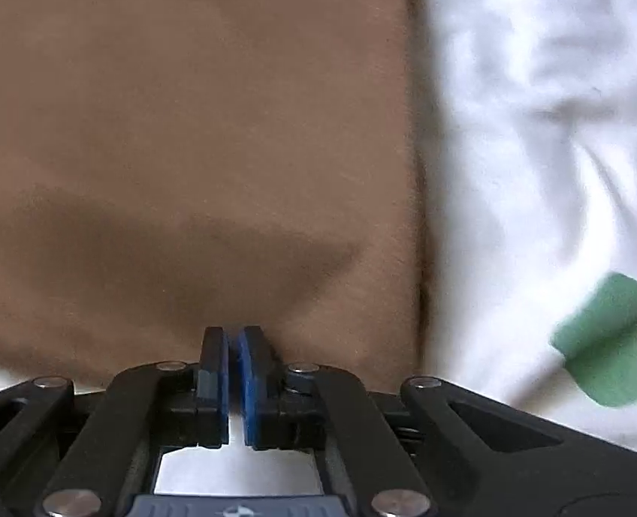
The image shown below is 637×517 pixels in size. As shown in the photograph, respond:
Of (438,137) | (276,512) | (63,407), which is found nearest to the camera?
(276,512)

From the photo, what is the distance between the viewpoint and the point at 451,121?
19.7 centimetres

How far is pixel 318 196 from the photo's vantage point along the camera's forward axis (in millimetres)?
167

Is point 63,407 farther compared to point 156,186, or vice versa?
point 156,186

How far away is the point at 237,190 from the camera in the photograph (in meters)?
0.166

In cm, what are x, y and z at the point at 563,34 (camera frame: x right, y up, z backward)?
(10.8, 9.3, -21.2)

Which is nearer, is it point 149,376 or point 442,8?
point 149,376

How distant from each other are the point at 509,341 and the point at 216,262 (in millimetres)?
90

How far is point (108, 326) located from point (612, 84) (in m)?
0.212

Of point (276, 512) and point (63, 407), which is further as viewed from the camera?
point (63, 407)

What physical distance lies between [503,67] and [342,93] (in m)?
0.072

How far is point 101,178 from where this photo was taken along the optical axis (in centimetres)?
16.9

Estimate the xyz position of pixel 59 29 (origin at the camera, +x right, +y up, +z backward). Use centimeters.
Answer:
(-10.3, 9.2, -19.6)

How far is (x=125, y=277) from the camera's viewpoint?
158mm

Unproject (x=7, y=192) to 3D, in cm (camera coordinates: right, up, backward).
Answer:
(-10.3, 2.1, -16.6)

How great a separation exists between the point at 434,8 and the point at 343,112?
3.11 inches

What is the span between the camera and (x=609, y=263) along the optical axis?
0.173m

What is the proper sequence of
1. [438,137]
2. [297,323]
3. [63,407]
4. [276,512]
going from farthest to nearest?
[438,137], [297,323], [63,407], [276,512]

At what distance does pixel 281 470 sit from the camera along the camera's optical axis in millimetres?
142

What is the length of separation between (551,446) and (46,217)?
0.511ft

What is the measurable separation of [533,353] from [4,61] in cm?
21.9

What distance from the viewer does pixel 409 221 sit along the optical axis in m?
0.166

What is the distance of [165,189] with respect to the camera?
0.167 m
